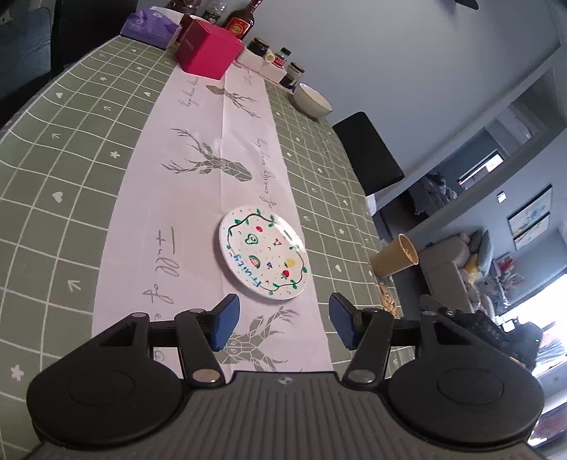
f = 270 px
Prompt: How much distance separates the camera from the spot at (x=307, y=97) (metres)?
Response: 0.754 metres.

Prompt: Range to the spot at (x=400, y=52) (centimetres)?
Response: 85.2 centimetres.

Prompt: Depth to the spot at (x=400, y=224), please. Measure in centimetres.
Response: 303.3 centimetres.

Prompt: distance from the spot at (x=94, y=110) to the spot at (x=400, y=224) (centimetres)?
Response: 323.1 centimetres.

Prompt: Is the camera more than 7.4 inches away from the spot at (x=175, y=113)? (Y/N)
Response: Y.

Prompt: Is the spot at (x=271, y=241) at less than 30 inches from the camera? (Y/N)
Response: Y.

